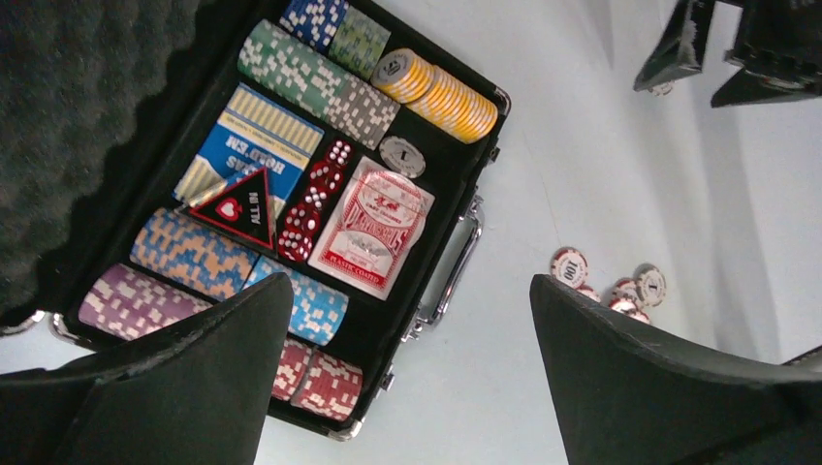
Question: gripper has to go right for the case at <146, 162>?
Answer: No.

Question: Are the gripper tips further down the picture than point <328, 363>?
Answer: No.

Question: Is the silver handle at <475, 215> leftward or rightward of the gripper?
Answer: Right.

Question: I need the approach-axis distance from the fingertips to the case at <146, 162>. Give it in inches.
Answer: 4.6 inches.

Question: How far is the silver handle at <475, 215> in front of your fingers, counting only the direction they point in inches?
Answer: 5.8 inches.

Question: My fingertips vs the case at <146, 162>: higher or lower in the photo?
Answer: Lower.

